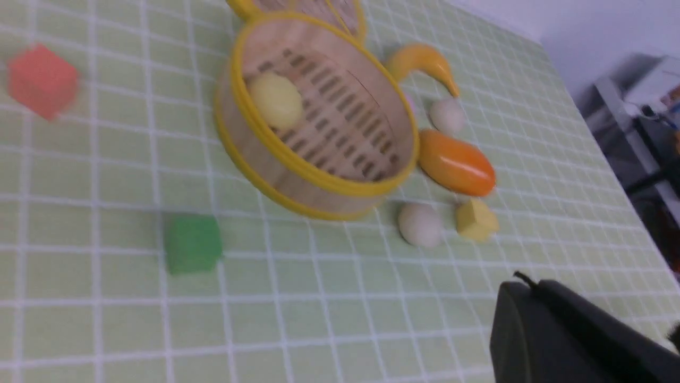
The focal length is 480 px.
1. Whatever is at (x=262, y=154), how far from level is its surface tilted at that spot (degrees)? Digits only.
87
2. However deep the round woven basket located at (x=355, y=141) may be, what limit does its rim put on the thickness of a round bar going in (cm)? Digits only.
21.4
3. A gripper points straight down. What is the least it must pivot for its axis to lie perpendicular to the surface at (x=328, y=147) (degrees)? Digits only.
3
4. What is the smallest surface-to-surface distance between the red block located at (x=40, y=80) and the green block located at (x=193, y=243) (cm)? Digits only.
12.8
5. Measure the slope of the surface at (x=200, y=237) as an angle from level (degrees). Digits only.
0
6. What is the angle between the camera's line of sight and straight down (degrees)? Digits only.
47
